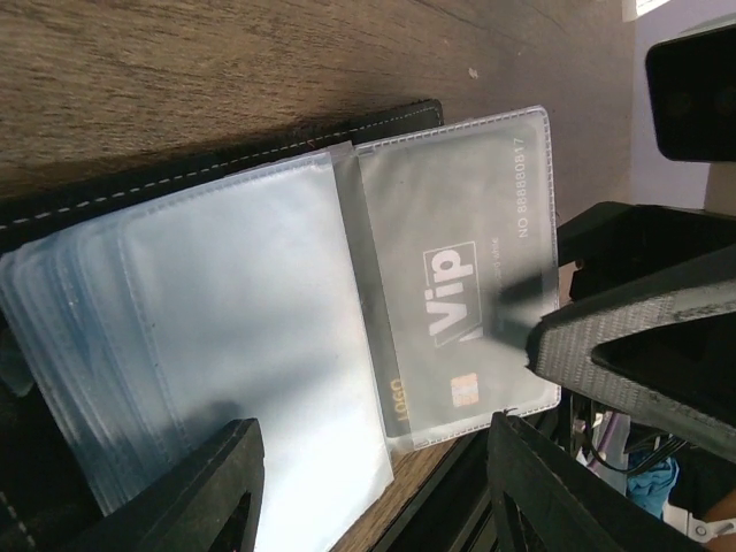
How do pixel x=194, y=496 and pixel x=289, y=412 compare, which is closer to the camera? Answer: pixel x=194, y=496
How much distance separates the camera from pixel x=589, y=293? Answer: 17.7 cm
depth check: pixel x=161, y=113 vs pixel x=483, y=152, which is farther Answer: pixel x=483, y=152
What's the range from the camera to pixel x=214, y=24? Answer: 9.3 cm
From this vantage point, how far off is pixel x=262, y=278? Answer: 9.5 cm
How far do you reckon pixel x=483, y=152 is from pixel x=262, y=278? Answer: 6.3 cm
